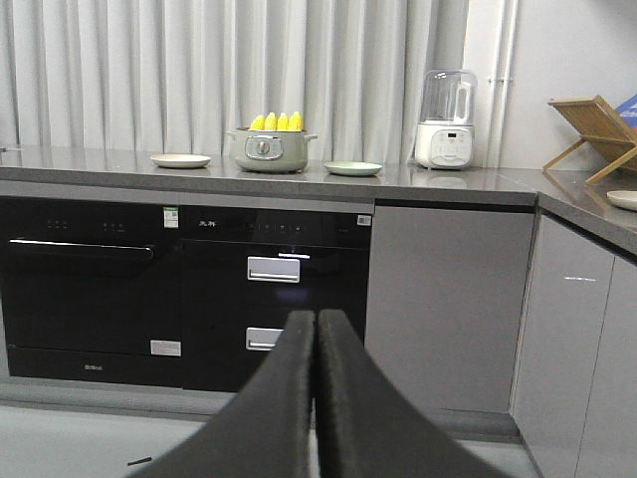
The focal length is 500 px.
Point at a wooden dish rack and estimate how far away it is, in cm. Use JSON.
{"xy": [592, 134], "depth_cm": 177.3}
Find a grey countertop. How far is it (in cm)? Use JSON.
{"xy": [438, 183], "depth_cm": 150.0}
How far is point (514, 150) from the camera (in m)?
1.99
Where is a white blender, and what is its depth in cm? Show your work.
Location: (445, 119)
Endpoints: (418, 119), (473, 119)
Size in the image = 473 - 418 = 55 px
Physical size ≈ 21.8 cm
Depth = focal length × physical size / size in the image = 500 × 21.8 / 55 = 198.2 cm
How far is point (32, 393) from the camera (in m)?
1.69
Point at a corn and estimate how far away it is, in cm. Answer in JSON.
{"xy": [272, 121], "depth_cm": 170.0}
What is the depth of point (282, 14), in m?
1.96
